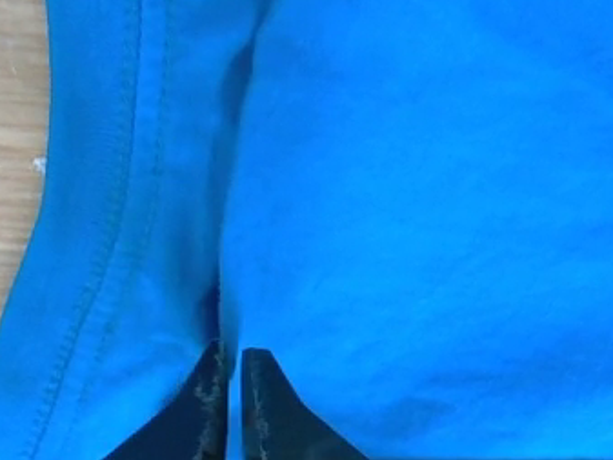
| point (341, 344) compared to point (433, 77), nearer | Point (433, 77). |
| point (519, 370) compared to point (393, 51), nearer | Point (393, 51). |
| measured depth of the blue t-shirt at (526, 144) | 14.7 centimetres. |
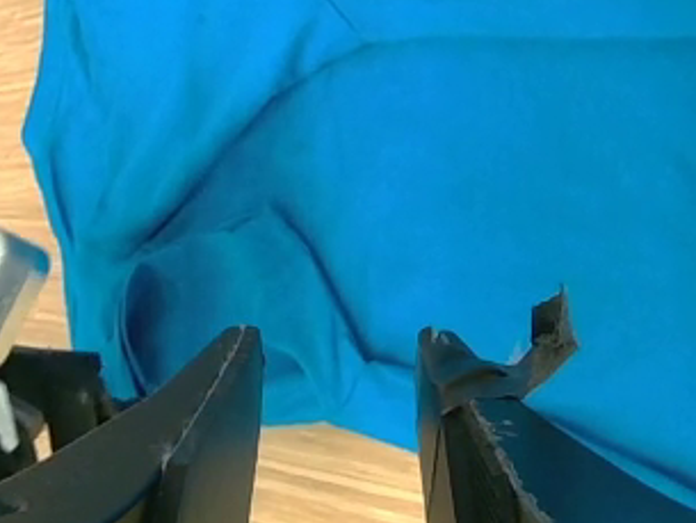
| point (224, 355) compared to point (599, 430), nearer | Point (224, 355). |
| the blue shirt at (646, 78) compared to point (154, 58), nearer | The blue shirt at (646, 78). |
| measured depth of point (379, 170) | 34.8 centimetres. |
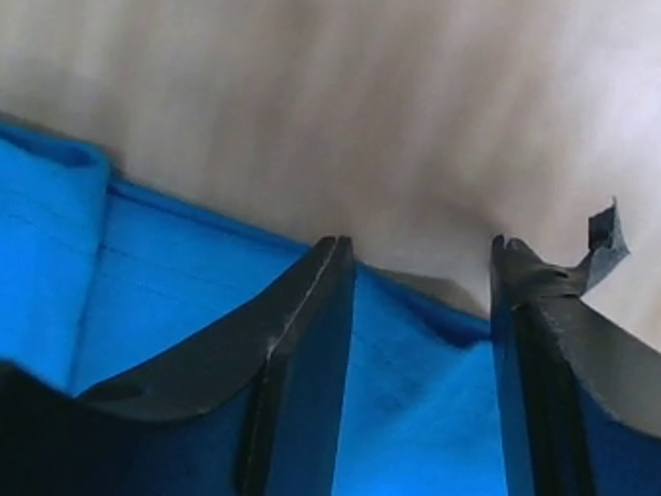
| point (187, 106) compared to point (295, 312), nearer | Point (295, 312). |
| point (18, 320) compared to point (214, 481), nearer | Point (214, 481). |
| measured depth of point (534, 34) | 12.9 centimetres. |
